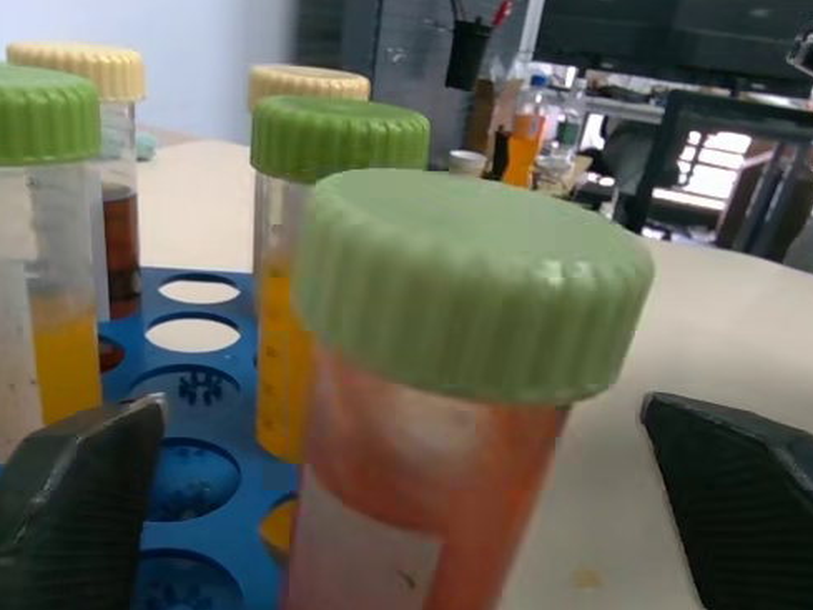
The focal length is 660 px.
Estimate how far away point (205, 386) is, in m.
0.174
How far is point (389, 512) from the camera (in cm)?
7.1
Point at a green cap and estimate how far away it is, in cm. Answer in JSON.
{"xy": [459, 286], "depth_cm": 5.8}
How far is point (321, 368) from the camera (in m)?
0.071
